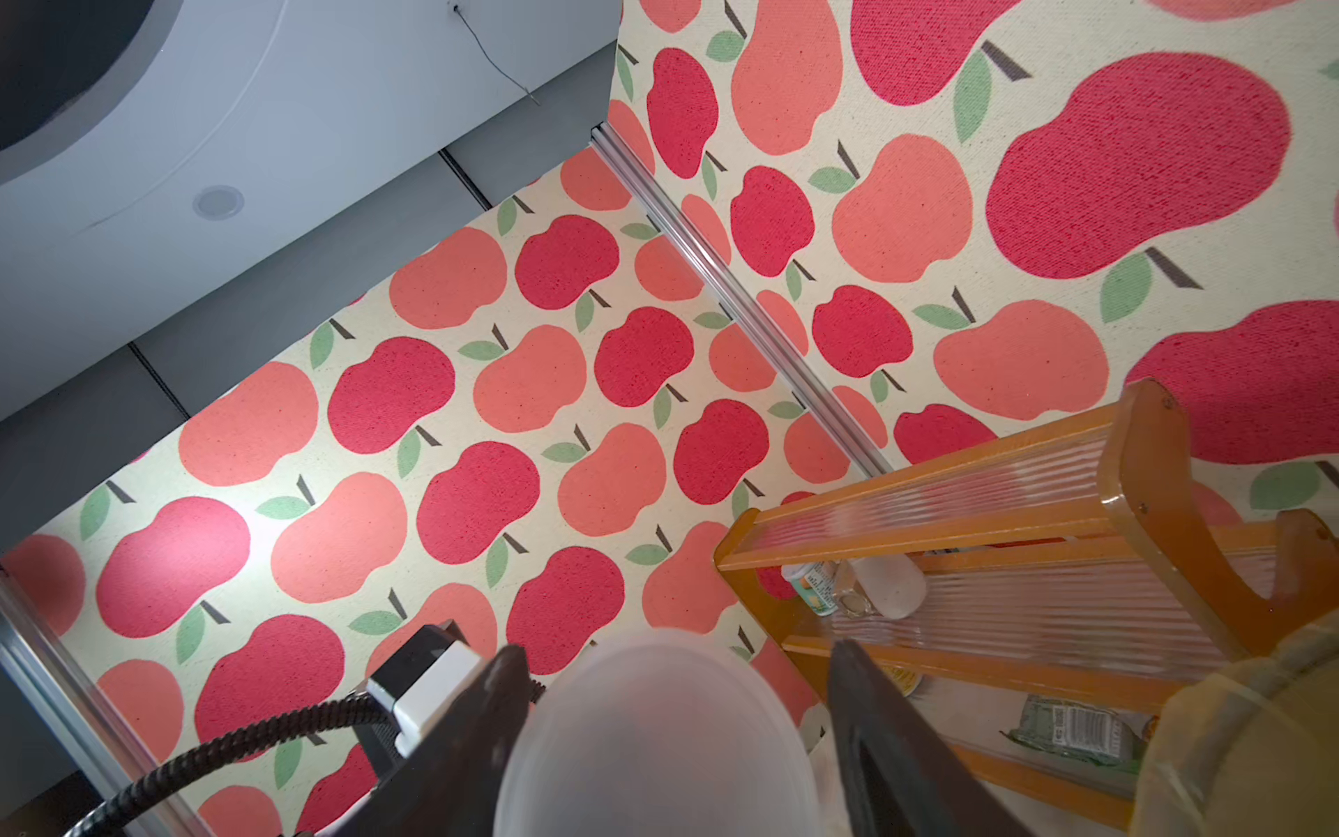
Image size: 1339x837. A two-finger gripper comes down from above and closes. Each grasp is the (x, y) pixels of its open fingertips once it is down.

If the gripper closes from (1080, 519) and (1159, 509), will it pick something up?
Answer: No

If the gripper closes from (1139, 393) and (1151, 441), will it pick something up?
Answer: No

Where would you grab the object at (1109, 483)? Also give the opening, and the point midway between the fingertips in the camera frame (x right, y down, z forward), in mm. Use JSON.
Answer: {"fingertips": [[1085, 447], [1202, 446]], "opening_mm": 61, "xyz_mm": [259, 23, 261]}

